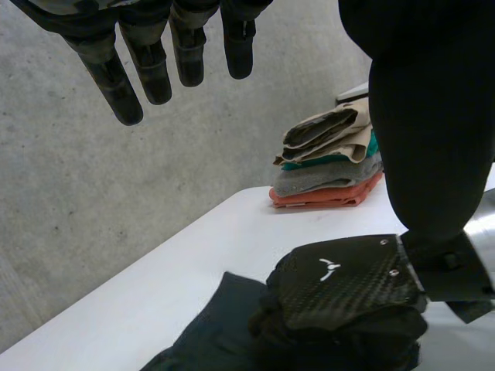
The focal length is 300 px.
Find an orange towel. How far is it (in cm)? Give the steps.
Pixel: (349, 196)
Endpoints: (274, 203), (373, 188)
Span in pixels = sqrt((373 - 274)**2 + (203 - 188)**2) = 100 px
Real span ~ 21.7 cm
Depth = focal length * real span / span in pixels = 300 * 21.7 / 100 = 65.1 cm
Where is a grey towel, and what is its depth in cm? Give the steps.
Pixel: (339, 174)
Endpoints: (325, 164), (330, 187)
Span in pixels = sqrt((330 - 325)**2 + (187 - 164)**2) = 24 px
Real span ~ 4.8 cm
Depth = focal length * real span / span in pixels = 300 * 4.8 / 24 = 60.0 cm
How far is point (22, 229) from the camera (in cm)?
55.4
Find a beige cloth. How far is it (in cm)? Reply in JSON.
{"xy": [341, 131], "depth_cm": 54.8}
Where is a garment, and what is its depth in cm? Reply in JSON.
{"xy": [372, 150], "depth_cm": 56.5}
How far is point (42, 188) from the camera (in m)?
0.58
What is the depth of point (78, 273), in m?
0.62
